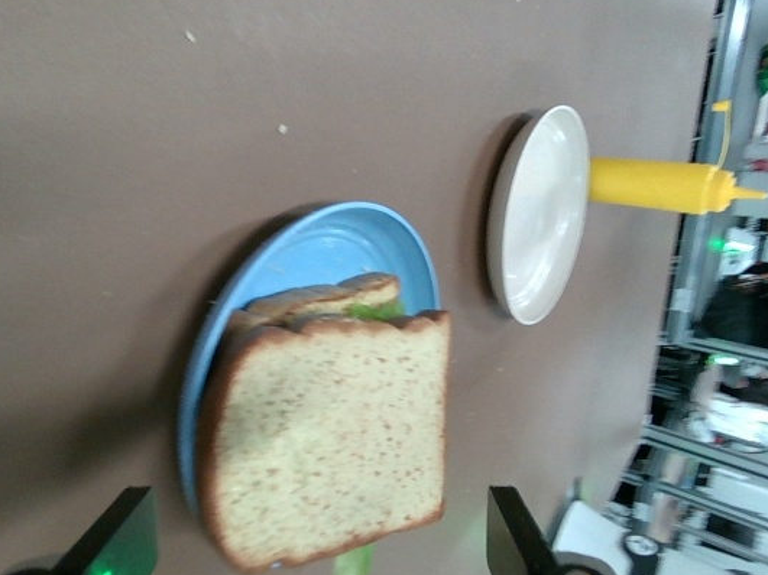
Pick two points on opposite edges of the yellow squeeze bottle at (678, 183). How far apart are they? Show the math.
Actual span ≈ 5.0 cm
Endpoints: (676, 211), (680, 162)
Span in pixels = √((680 − 676)² + (211 − 162)²) = 49 px
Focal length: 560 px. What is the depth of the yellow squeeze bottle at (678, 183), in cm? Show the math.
Distance = focal length × actual span / span in pixels = 560 × 5.0 / 49 = 57.1 cm
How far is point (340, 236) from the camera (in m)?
0.314
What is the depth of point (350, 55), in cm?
30.4
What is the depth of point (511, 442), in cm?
63.9
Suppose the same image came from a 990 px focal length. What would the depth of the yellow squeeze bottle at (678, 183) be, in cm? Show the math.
Distance = focal length × actual span / span in pixels = 990 × 5.0 / 49 = 101.0 cm
